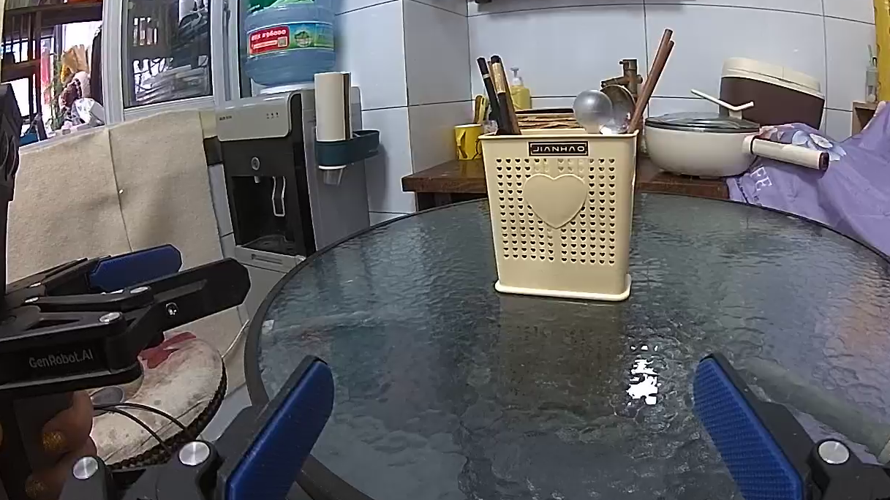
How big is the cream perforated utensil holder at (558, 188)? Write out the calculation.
Actual size ≈ 13.3 cm
Edge pixels: (490, 211), (631, 217)
Apparent size = √((631 − 490)² + (217 − 211)²) = 141 px
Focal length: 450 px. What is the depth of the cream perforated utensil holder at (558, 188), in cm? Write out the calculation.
Depth = focal length × actual size ÷ apparent size = 450 × 13.3 ÷ 141 = 42.4 cm
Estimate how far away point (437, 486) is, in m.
0.217
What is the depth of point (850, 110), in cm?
109.3
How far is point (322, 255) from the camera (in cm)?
59.6
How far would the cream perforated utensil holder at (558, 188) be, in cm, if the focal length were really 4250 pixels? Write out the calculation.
Depth = focal length × actual size ÷ apparent size = 4250 × 13.3 ÷ 141 = 400.9 cm
